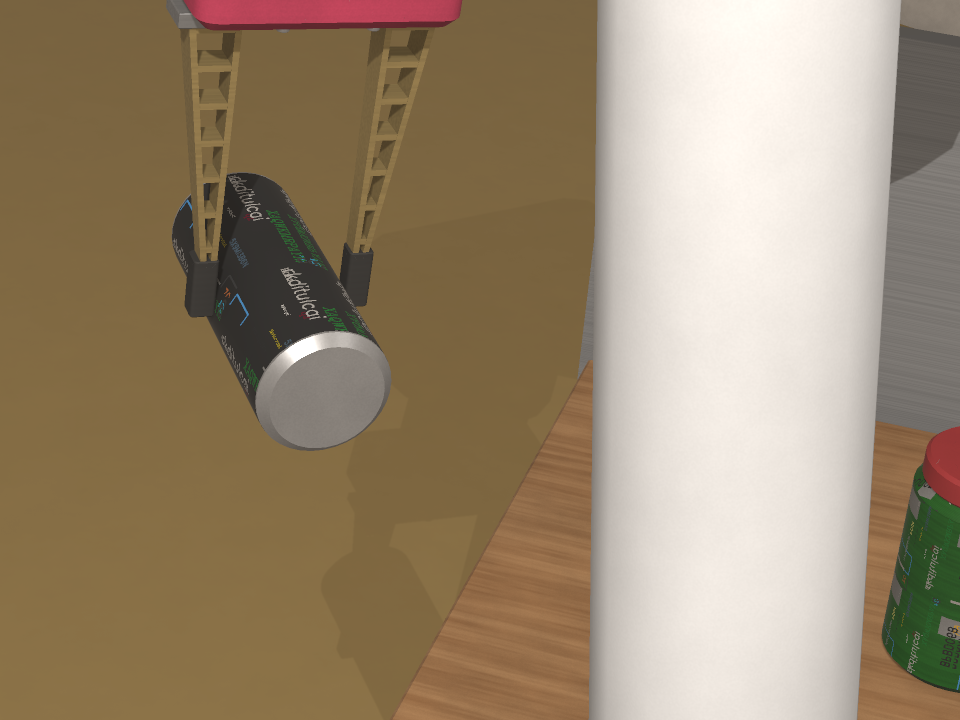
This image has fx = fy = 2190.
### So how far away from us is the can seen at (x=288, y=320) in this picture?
0.812 metres

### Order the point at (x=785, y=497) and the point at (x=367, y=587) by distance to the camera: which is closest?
The point at (x=785, y=497)

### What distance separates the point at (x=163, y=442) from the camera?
2.607 metres

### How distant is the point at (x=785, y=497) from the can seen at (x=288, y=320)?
0.270 metres

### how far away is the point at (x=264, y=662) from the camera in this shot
2.244 metres

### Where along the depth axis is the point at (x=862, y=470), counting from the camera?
0.614 metres

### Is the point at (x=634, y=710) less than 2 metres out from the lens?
Yes

